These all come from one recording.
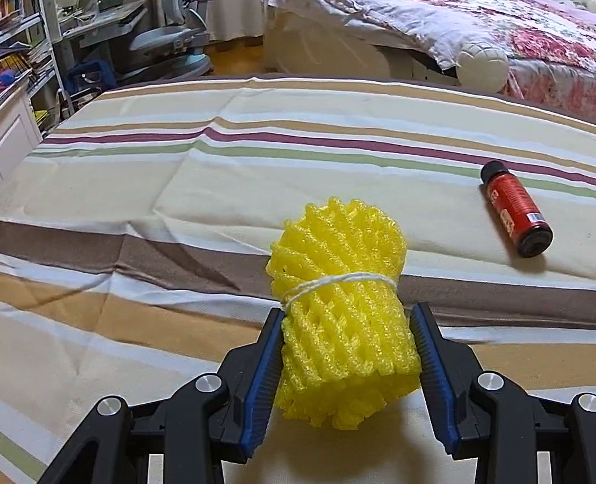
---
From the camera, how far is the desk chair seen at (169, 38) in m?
1.681 m
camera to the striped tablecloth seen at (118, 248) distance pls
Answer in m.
0.186 m
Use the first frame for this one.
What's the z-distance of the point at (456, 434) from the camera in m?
0.059 m
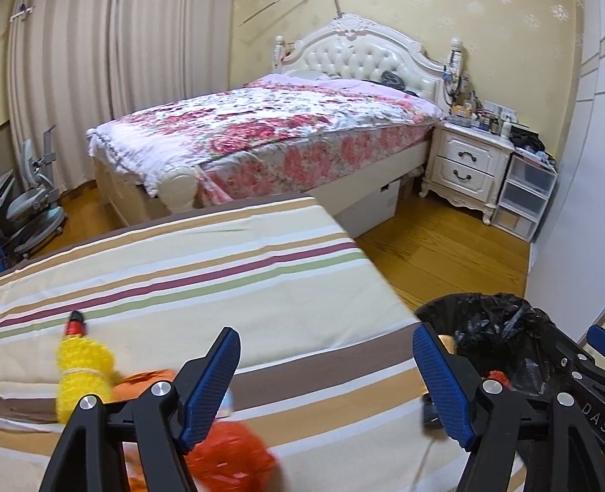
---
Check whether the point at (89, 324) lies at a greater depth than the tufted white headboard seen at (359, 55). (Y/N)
N
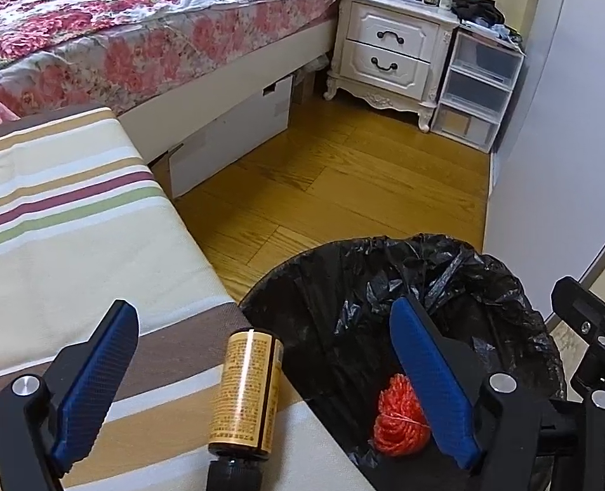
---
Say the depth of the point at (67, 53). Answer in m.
0.525 m
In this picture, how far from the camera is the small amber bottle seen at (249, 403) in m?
0.133 m
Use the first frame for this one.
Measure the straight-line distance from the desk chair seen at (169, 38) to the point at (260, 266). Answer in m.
2.067 m
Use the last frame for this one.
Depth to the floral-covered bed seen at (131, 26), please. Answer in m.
0.633 m
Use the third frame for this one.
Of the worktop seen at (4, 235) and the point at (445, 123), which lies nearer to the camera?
The worktop seen at (4, 235)
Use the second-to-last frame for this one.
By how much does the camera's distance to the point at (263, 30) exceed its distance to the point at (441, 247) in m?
1.103 m
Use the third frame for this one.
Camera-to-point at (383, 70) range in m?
1.584 m
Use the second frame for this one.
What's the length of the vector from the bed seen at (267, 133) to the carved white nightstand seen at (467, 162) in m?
1.325 m
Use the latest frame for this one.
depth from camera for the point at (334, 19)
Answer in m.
1.514 m
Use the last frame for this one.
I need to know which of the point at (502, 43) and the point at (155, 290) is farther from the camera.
The point at (502, 43)
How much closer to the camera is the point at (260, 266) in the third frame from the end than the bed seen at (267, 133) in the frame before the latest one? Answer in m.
0.583 m
